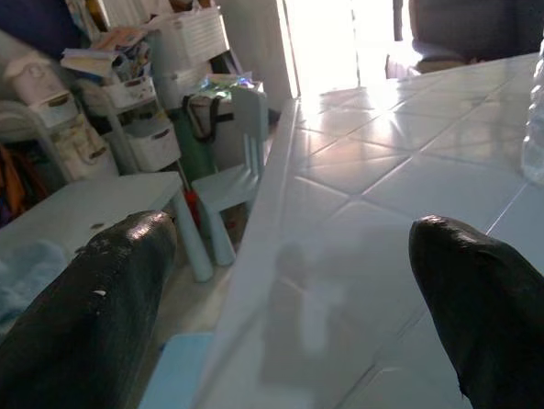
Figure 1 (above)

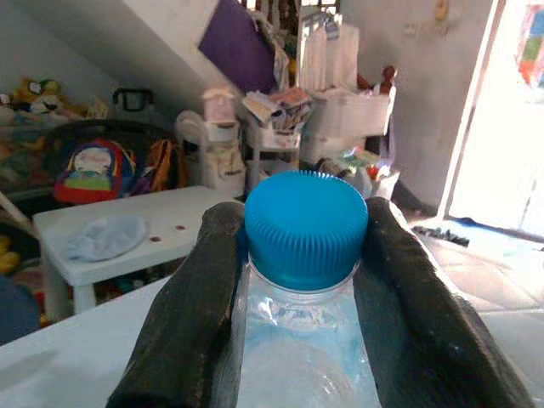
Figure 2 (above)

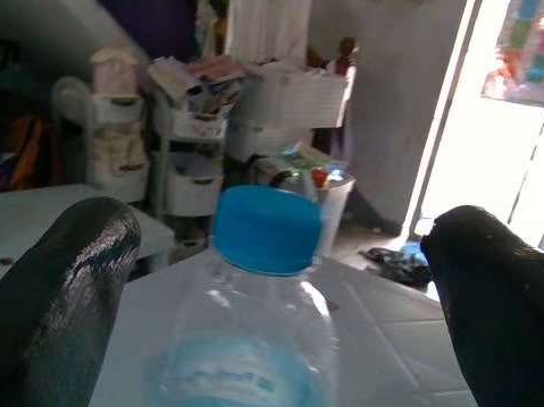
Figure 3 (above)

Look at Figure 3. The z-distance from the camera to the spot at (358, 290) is 565 mm.
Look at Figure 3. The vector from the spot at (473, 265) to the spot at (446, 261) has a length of 9 mm.
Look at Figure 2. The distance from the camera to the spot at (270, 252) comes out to 77 mm.
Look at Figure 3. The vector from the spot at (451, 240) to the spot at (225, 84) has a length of 1426 mm.
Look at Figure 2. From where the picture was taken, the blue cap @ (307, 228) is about 77 mm away.
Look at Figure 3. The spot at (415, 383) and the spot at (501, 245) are 364 mm apart.
